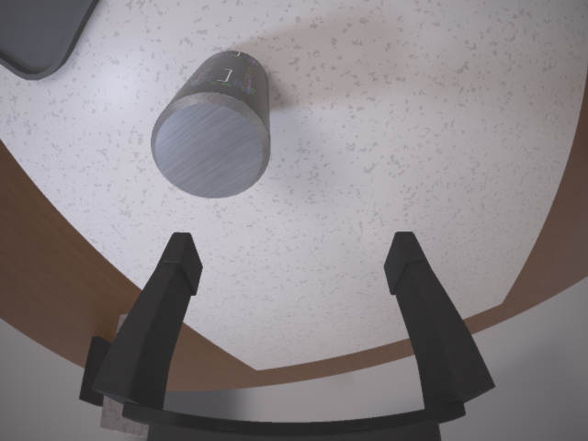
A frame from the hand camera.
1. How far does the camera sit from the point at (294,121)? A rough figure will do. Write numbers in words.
ten inches
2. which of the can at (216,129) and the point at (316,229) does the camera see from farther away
the point at (316,229)
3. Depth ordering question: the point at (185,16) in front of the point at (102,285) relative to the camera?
yes
